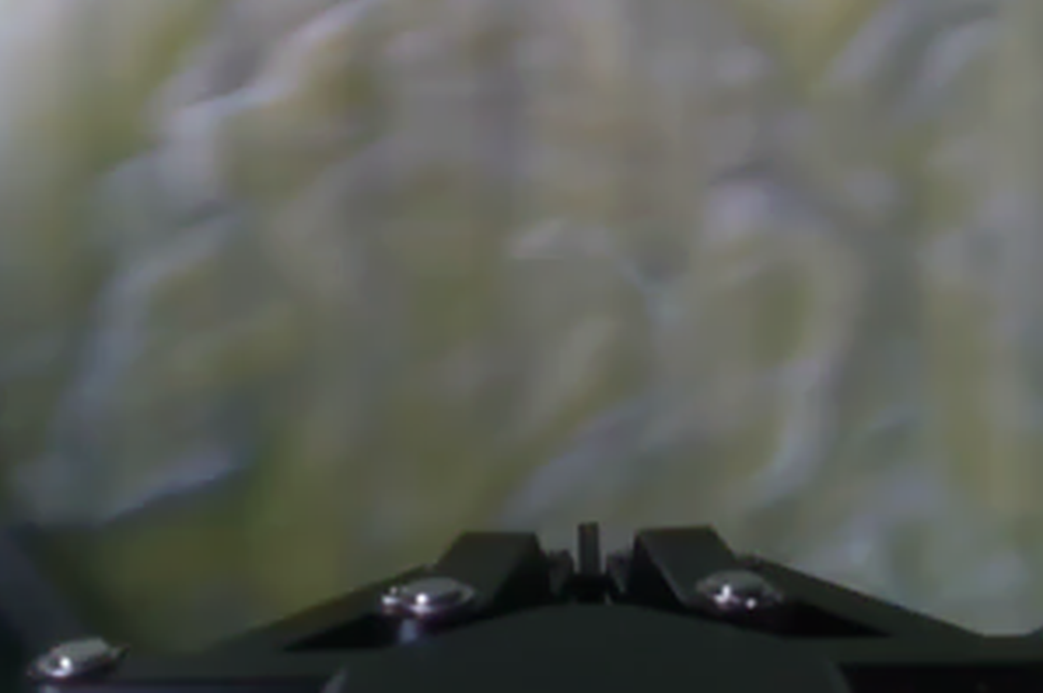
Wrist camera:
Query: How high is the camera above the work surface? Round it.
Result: 46 cm
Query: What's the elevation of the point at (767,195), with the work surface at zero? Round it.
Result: 0 cm
